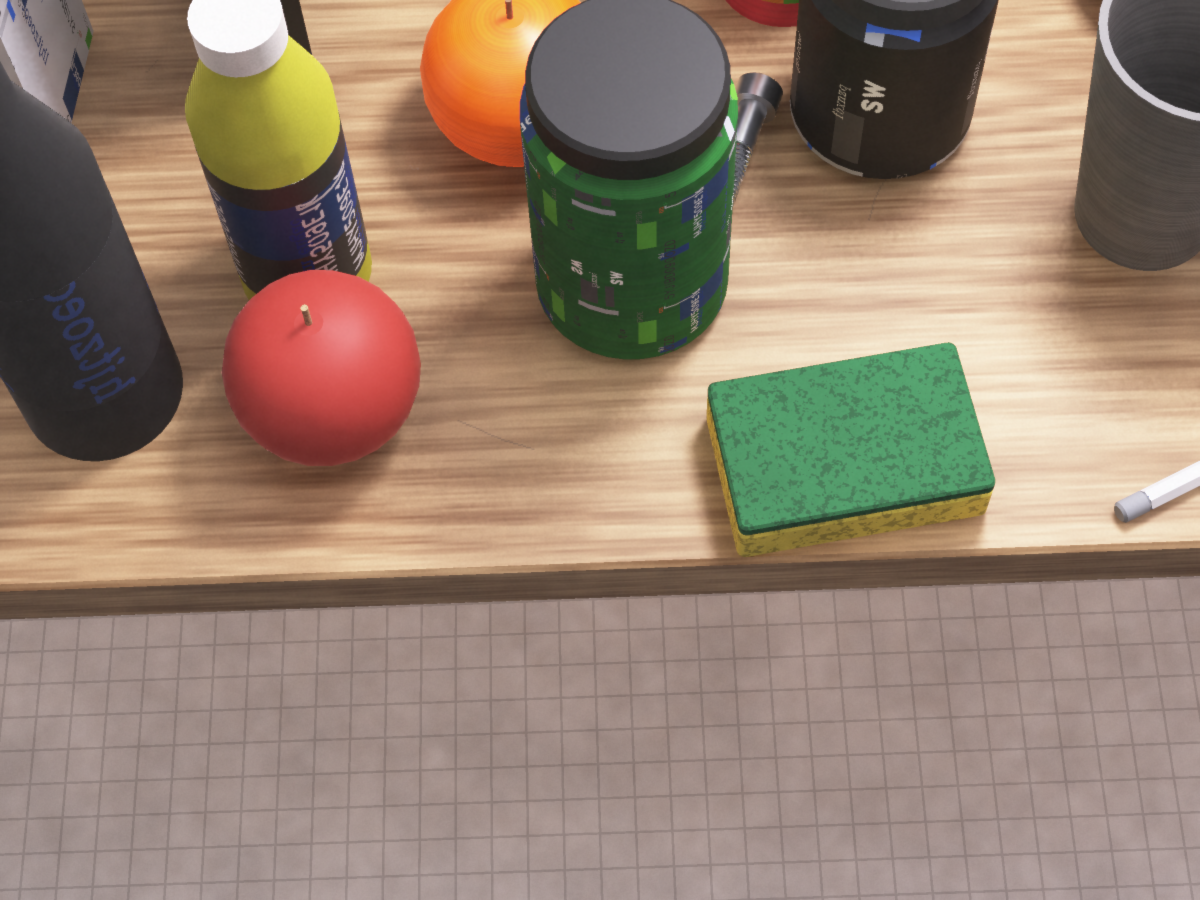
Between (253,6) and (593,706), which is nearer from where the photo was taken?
(253,6)

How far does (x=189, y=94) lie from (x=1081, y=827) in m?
0.86

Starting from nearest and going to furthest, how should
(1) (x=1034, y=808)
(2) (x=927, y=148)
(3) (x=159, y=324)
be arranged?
(3) (x=159, y=324) → (2) (x=927, y=148) → (1) (x=1034, y=808)

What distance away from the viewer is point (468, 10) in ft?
2.60

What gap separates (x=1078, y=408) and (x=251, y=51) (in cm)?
32.5

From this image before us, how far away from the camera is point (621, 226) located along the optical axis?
27.87 inches

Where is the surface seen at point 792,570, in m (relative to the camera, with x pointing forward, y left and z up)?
(0.766, -0.069, -0.043)

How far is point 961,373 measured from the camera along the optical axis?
0.76m

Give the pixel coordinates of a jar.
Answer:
[629, 174]

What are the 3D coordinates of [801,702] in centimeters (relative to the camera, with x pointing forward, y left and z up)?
(140.2, -13.2, -16.6)

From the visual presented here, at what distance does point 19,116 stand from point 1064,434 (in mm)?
382

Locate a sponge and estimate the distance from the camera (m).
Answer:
(848,449), 0.749 m

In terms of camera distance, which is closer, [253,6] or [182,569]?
[253,6]

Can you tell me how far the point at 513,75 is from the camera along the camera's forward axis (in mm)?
781

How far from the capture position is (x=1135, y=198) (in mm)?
762

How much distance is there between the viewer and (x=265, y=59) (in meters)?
0.68

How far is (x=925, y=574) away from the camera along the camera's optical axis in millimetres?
773

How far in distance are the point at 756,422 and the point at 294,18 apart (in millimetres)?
237

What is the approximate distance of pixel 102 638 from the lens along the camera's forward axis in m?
1.43
